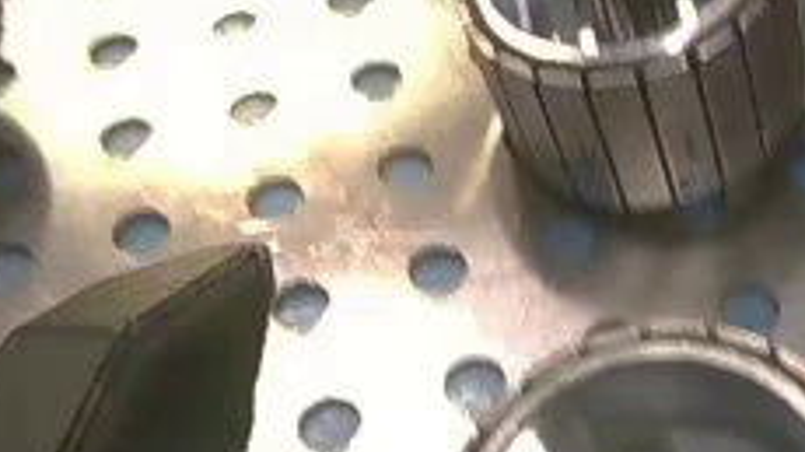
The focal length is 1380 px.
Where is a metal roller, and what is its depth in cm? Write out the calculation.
Pixel: (635, 19)
Opposite edges: (479, 56), (797, 3)
Size in pixels = sqrt((797 - 479)^2 + (56 - 3)^2) = 322 px
Physical size: about 3.7 cm
Distance from the camera = focal length * physical size / size in pixels = 1380 * 3.7 / 322 = 15.9 cm
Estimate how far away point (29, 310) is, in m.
0.161
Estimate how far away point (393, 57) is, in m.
0.184
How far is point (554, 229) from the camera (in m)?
0.164
